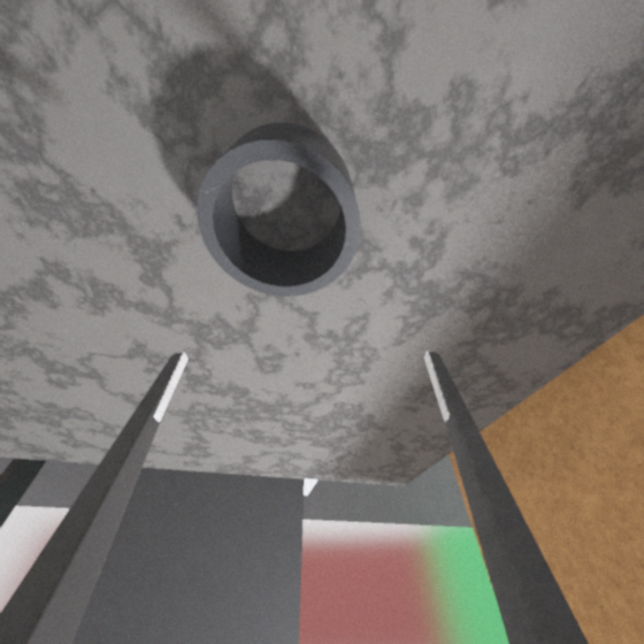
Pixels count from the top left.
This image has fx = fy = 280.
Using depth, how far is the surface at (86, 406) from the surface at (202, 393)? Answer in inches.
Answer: ~7 inches
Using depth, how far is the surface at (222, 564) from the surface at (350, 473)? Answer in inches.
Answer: ~40 inches
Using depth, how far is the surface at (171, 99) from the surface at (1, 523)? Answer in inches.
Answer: ~79 inches
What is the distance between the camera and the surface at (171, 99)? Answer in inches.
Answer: ~6 inches
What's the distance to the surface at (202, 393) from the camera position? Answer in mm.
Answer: ~365 millimeters
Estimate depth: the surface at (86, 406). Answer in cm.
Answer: ~38 centimeters
